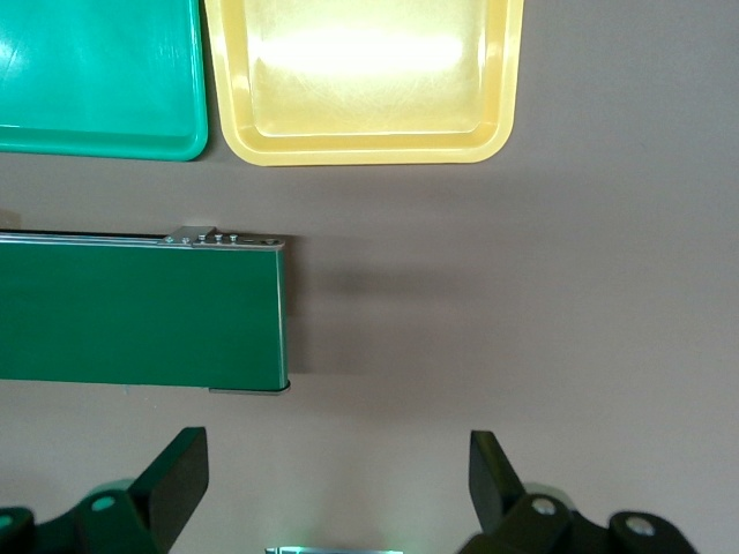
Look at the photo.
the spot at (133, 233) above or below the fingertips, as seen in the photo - above
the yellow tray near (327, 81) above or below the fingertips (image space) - above
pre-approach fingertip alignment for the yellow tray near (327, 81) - left 2.9 cm and up 21.3 cm
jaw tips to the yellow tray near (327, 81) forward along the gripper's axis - 27.8 cm
